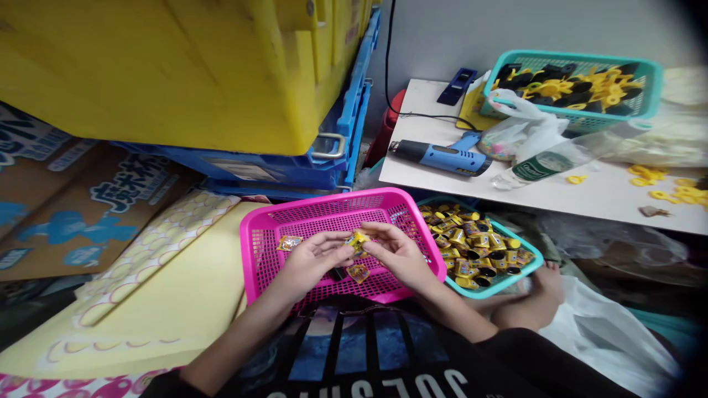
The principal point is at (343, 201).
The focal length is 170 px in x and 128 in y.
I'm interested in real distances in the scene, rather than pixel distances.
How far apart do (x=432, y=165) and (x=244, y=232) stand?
49.3 centimetres

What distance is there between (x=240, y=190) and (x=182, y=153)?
205 mm

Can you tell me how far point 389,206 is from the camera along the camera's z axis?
425 millimetres

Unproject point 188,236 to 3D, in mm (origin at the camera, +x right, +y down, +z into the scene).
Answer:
(-362, 109, 404)

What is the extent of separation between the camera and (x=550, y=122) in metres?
0.41

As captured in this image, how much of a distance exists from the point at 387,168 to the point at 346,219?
22.3 centimetres

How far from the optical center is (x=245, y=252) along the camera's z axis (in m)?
0.32

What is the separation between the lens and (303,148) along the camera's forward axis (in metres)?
0.21

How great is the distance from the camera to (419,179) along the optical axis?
474 mm

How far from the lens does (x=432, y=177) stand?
0.47 m

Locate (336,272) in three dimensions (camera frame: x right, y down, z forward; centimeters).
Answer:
(-1.5, 20.8, 38.1)

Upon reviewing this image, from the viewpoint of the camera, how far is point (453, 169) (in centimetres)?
44.6

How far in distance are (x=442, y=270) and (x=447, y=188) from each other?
0.901ft

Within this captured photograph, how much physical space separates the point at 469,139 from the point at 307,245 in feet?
1.83

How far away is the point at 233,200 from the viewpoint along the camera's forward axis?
46.7 cm

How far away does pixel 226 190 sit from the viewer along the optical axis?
1.650 ft

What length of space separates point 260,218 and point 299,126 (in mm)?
256

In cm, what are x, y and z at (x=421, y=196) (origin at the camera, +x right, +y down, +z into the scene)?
(27.8, -1.9, 62.1)
